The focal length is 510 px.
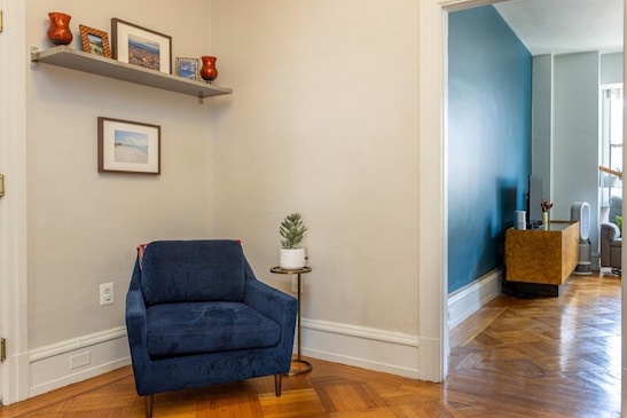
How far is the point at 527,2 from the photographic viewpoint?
16.0 ft

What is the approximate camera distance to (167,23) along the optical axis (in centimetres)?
333

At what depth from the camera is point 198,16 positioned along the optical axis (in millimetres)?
3555

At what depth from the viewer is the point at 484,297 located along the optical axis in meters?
4.72

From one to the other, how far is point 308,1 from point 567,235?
3.58m

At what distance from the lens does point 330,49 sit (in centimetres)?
311

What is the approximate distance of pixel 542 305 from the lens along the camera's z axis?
4667mm

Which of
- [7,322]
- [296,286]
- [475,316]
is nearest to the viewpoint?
[7,322]

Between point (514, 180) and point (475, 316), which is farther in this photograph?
point (514, 180)

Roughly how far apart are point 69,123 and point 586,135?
21.1 ft

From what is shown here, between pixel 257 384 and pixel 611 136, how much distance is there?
6.76 m

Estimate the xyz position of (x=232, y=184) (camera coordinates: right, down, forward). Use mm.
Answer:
(-562, -167, 3567)

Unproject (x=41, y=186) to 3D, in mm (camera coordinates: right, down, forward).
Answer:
(-1394, -118, 2680)

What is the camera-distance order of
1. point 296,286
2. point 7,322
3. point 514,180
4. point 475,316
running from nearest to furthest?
point 7,322 → point 296,286 → point 475,316 → point 514,180

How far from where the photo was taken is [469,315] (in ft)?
14.0

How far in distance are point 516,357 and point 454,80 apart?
2.13 m

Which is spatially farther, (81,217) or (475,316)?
(475,316)

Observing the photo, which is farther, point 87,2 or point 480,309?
point 480,309

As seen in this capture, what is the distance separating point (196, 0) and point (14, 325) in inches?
91.7

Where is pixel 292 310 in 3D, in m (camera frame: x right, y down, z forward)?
(-0.10, 0.51, 2.55)

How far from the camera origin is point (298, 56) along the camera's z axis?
128 inches

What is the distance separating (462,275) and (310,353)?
1.63 metres

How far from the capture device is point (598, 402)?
2479mm
